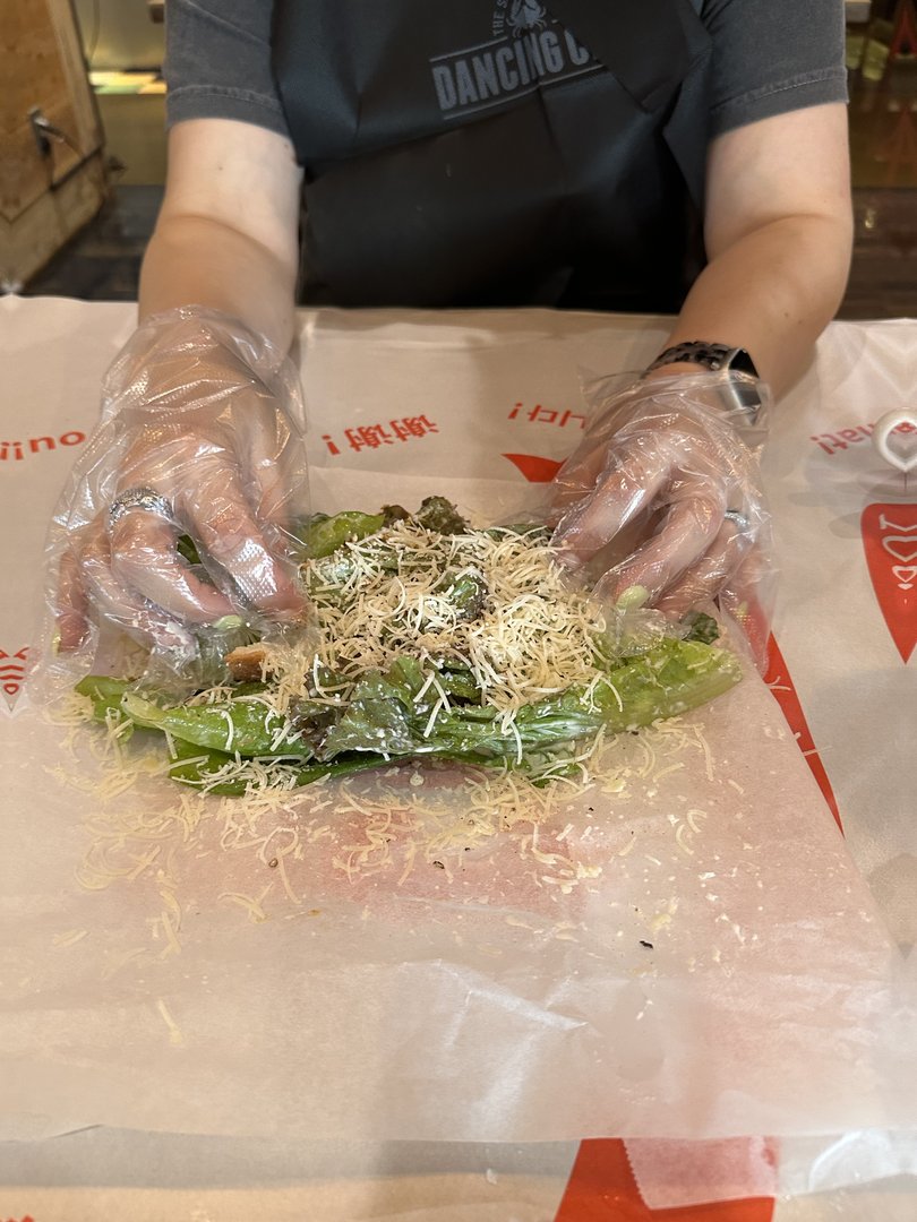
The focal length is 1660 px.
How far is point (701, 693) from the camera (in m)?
0.80
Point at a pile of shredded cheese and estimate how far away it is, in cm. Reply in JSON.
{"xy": [429, 625], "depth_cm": 78.9}
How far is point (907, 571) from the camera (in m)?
0.91
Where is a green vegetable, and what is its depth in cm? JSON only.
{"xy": [414, 683], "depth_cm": 77.0}
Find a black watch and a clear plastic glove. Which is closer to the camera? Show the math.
Black watch: at (723, 364), depth ≈ 91.5 cm
Clear plastic glove: at (185, 483), depth ≈ 81.9 cm
Depths: 81.9 < 91.5
Closer: clear plastic glove
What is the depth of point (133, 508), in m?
0.81
